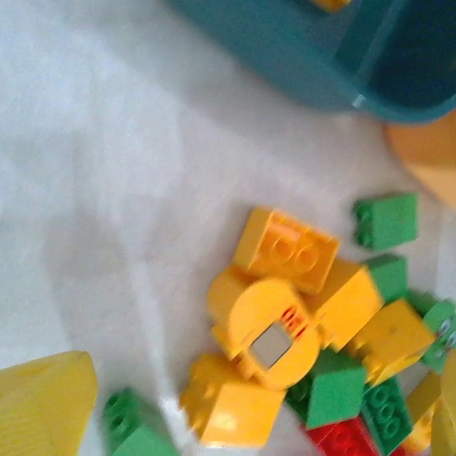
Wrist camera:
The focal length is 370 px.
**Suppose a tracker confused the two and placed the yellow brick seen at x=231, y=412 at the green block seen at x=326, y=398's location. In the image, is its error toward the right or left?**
right

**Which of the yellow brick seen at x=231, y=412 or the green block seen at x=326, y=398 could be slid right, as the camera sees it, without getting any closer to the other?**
the green block

